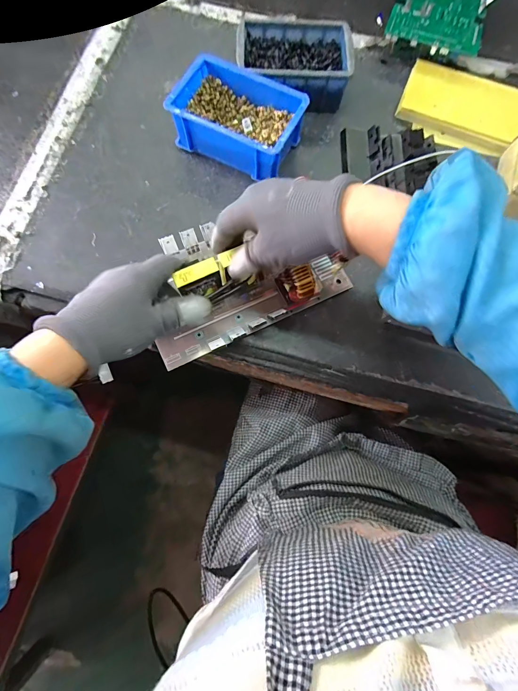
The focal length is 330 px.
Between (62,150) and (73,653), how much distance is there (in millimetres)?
1294

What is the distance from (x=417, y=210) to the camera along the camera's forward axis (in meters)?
0.206

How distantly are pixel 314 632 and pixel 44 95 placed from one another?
668mm

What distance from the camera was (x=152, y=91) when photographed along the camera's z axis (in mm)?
463

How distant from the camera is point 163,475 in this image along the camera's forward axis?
3.394 feet

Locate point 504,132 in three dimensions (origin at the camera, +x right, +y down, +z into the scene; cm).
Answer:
(34.4, -29.8, 45.6)

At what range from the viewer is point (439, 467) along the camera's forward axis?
1.561 feet

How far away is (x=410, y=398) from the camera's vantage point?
359 mm

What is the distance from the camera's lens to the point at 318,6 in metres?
0.532

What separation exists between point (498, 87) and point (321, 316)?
1.487 feet

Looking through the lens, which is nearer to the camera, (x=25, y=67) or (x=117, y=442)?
(x=25, y=67)

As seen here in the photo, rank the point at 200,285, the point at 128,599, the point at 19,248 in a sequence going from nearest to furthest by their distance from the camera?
the point at 200,285
the point at 19,248
the point at 128,599

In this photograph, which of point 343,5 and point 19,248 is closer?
point 19,248

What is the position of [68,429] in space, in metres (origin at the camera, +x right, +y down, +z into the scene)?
(-0.127, 0.056, 0.218)

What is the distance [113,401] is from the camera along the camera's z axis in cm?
103.2

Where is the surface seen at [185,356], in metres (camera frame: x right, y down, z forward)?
(-0.078, 0.012, 0.345)

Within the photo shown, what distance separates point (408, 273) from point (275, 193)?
113 mm

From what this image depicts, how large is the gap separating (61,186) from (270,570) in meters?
0.478

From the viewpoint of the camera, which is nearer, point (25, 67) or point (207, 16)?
point (25, 67)

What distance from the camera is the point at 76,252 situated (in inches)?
15.09

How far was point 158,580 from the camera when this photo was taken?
3.330ft

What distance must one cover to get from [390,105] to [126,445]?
3.501 ft

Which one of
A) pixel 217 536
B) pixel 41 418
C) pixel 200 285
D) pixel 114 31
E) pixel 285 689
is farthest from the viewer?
pixel 114 31
